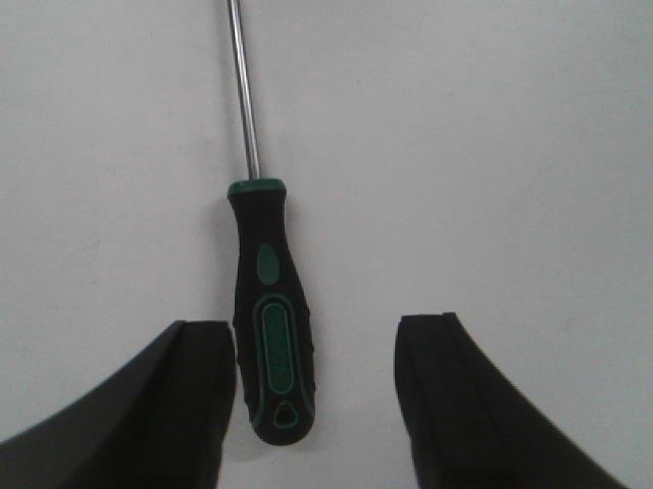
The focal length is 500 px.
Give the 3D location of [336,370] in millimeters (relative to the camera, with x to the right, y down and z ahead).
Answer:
(10, 69, 237)

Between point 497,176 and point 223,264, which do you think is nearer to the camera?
point 223,264

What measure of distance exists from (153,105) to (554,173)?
20.0 centimetres

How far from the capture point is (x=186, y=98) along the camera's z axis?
0.772 feet

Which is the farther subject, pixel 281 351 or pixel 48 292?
pixel 48 292

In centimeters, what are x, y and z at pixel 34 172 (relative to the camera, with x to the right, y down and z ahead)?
(-12.3, -2.2, 22.3)

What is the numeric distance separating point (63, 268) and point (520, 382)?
8.68 inches

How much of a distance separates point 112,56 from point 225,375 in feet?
0.610

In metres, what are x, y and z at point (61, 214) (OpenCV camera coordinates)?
(-0.112, -0.004, 0.224)

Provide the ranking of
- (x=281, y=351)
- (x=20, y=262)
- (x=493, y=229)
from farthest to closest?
(x=493, y=229), (x=20, y=262), (x=281, y=351)

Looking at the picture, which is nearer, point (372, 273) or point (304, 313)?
point (304, 313)

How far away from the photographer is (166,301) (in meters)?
0.228

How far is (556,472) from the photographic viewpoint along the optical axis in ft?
0.211

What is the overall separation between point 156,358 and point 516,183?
0.215m

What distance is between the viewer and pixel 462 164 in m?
0.252

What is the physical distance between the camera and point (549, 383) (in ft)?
0.825

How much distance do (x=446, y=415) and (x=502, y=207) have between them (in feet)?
0.636

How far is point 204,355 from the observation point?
0.095 metres

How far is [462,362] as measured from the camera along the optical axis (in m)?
0.090

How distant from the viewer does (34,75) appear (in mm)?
226

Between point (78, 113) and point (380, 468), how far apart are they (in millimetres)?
214

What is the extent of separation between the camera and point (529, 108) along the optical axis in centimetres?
25.9

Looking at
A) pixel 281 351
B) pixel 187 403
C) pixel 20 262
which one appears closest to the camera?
pixel 187 403
